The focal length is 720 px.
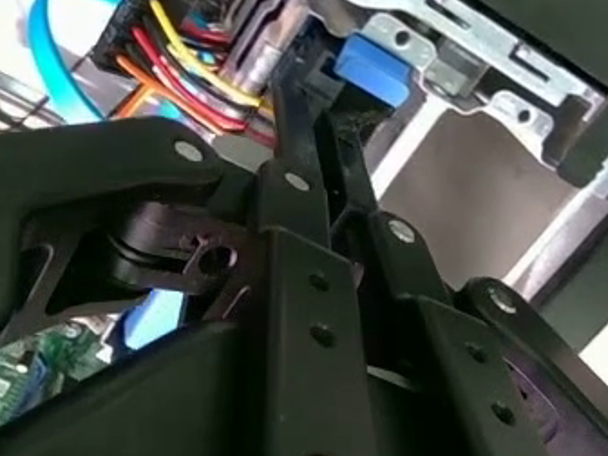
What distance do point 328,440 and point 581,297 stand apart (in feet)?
0.413

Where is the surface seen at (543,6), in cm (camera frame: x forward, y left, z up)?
(14.1, -4.7, 4.4)

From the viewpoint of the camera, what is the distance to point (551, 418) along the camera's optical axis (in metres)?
0.107

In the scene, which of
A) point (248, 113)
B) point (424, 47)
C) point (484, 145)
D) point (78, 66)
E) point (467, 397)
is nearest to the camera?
point (467, 397)

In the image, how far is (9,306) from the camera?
0.070 m

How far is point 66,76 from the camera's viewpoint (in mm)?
149

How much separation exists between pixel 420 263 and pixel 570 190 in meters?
0.072

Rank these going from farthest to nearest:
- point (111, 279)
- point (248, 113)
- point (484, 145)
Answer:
point (484, 145), point (248, 113), point (111, 279)

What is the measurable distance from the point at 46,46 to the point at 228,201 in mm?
67

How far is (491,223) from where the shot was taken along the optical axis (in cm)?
21.9

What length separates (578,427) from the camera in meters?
0.103

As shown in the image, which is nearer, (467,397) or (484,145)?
(467,397)

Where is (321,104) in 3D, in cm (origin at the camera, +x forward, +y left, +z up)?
(16.4, -0.4, 2.9)

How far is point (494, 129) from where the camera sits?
253mm

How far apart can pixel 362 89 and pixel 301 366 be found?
99 mm

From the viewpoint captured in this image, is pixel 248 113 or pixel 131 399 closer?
pixel 131 399

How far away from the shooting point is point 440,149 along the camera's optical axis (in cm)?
28.7

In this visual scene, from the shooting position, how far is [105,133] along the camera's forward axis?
103mm

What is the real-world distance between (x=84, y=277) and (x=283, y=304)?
1.47 inches

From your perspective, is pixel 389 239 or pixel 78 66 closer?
pixel 389 239

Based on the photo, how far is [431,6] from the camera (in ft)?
0.472

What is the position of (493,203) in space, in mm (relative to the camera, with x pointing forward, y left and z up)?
(226, -58, 8)

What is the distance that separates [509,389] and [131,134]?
63 millimetres
